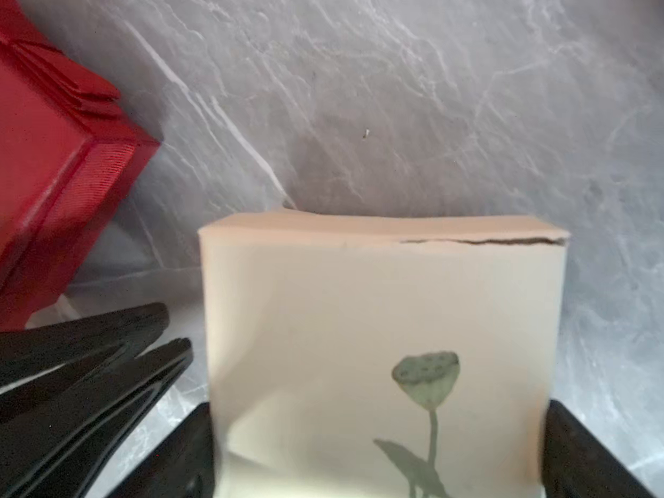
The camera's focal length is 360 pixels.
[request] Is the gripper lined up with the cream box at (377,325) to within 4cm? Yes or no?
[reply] Yes
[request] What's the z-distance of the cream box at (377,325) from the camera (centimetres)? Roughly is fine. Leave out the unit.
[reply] 9
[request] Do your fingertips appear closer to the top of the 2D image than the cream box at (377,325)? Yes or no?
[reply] No
